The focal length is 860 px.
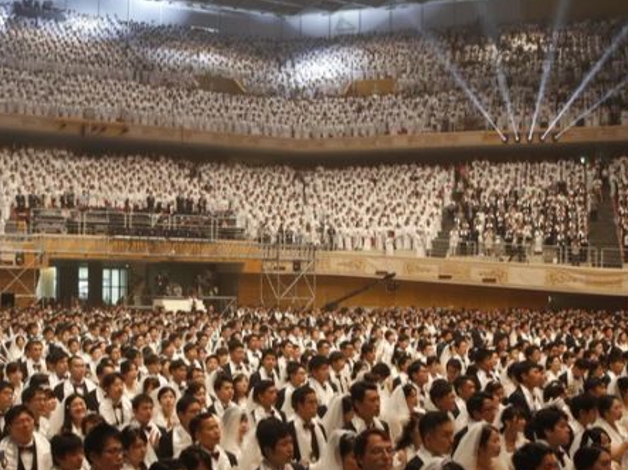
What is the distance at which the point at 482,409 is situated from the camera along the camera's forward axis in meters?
7.18

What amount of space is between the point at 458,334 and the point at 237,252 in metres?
15.7

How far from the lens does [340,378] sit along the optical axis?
11667mm

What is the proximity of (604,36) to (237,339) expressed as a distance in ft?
106

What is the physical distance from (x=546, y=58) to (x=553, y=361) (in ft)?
98.7

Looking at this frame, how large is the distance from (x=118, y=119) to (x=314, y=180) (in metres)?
9.67

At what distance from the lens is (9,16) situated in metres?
41.2

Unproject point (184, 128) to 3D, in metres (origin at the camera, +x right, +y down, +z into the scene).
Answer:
(-5.59, -4.59, 37.28)

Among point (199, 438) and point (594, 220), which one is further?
point (594, 220)

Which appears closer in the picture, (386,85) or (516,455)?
(516,455)

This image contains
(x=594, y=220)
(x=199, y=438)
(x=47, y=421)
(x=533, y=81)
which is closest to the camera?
(x=199, y=438)

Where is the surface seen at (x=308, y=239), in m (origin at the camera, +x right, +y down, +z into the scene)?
(-0.25, 0.21, 33.15)

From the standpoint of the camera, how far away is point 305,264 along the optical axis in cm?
3125

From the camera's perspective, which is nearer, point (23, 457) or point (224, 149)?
point (23, 457)

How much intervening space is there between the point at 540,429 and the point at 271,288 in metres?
28.4

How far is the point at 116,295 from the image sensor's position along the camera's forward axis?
34943 mm

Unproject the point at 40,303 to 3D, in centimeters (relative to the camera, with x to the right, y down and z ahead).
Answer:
(-872, 218, 2680)

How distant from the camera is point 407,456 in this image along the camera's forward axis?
6780 millimetres

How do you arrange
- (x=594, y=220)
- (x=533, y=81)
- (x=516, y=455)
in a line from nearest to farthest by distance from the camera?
(x=516, y=455)
(x=594, y=220)
(x=533, y=81)

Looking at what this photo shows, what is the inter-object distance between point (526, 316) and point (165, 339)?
1153 cm

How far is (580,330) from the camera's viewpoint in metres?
18.9

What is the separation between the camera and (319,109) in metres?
42.7

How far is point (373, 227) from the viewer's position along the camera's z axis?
36.3 meters
